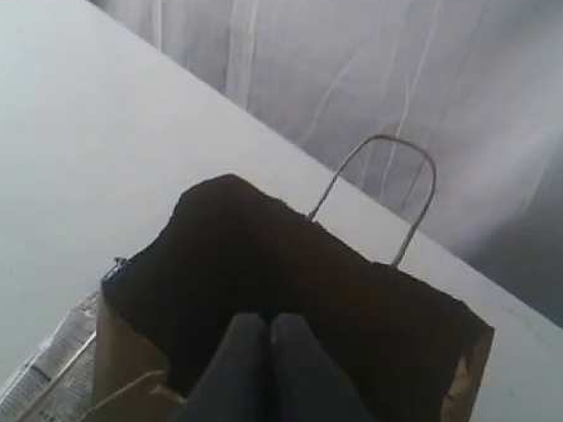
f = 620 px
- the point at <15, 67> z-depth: 99.9 cm
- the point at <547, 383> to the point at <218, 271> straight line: 43.4 cm
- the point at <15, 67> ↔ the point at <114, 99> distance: 17.6 cm
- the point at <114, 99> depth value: 98.1 cm
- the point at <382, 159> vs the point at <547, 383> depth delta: 29.5 cm
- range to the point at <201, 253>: 46.6 cm
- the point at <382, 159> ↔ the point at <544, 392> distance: 43.2 cm
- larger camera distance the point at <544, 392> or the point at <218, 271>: The point at <544, 392>
